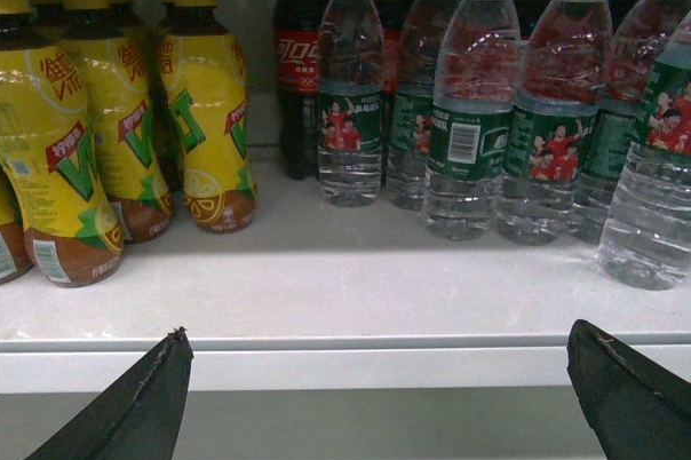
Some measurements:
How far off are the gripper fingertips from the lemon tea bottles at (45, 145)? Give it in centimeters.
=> 29.2
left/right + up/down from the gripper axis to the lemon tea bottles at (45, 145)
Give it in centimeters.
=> left: 19.6; down: 2.2
